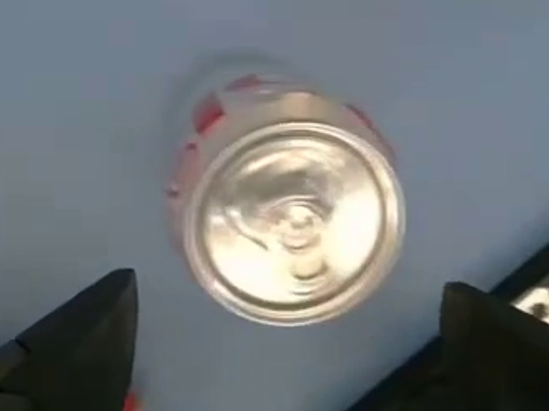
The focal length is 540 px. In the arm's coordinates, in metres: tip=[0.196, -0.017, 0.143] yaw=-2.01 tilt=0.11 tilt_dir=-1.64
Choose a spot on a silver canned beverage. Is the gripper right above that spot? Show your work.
Silver canned beverage: at (283, 188)
Spot straight below the gripper: (280, 268)
Gap right in the image ~ 0.000 m
Gap up in the image ~ 0.019 m
Image right, in the arm's axes = (cos(yaw), sin(yaw)) = (cos(-2.01), sin(-2.01)) = (-0.425, -0.905)
Image up, in the arm's axes = (-sin(yaw), cos(yaw)) = (0.905, -0.425)
Move = gap right * image right + gap up * image up = 0.000 * (-0.425, -0.905) + 0.019 * (0.905, -0.425) = (0.017, -0.008) m
Target = tip + move = (0.196, -0.017) + (0.017, -0.008) = (0.213, -0.025) m
Length of the move = sqrt(0.017**2 + (-0.008)**2) = 0.019 m
Lined up (within 0.02 m)? 0.019 < 0.02, so yes
